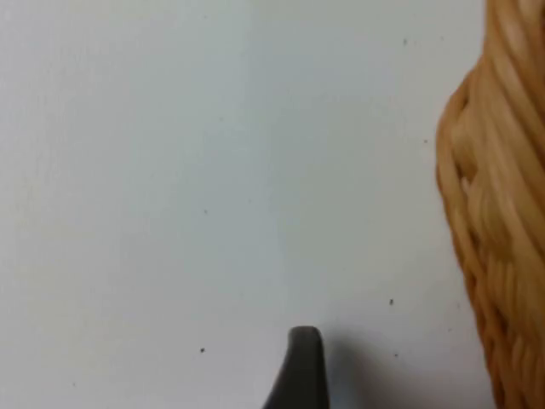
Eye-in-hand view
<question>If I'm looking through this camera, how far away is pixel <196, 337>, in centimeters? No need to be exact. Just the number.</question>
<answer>14</answer>
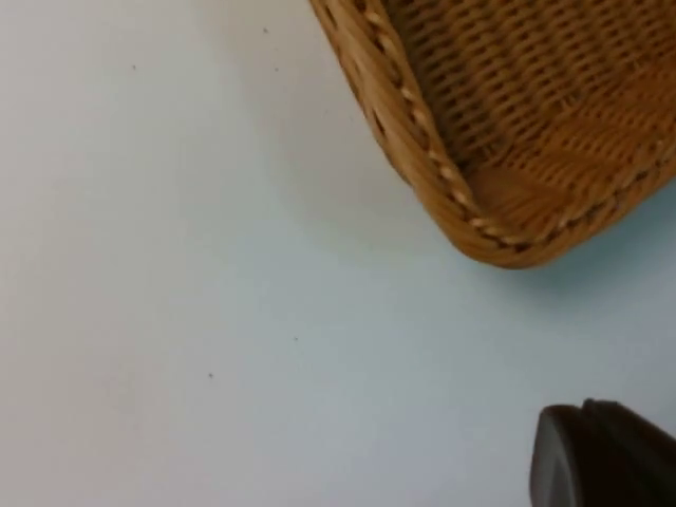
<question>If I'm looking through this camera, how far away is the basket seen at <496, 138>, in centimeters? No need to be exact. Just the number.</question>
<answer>29</answer>
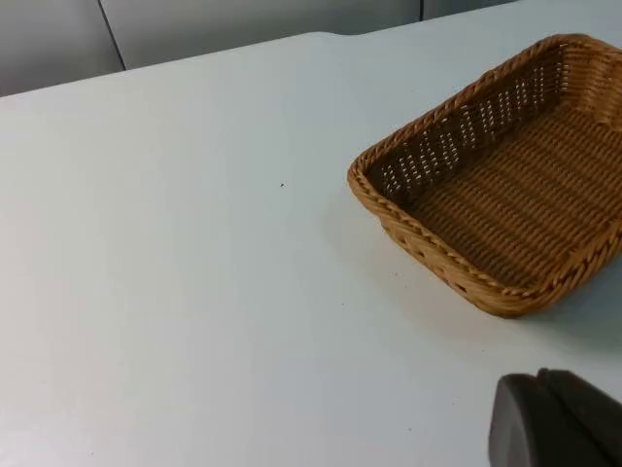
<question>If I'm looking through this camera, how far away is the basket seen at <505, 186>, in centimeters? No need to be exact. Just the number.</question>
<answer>53</answer>
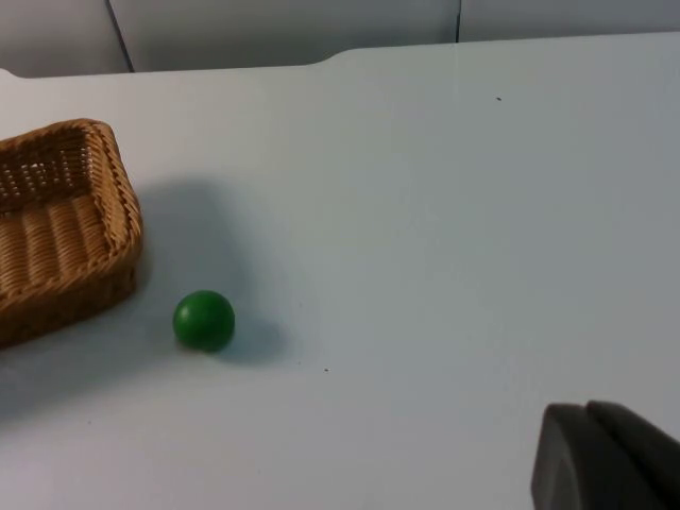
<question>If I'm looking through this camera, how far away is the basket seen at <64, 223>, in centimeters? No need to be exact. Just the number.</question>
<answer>57</answer>
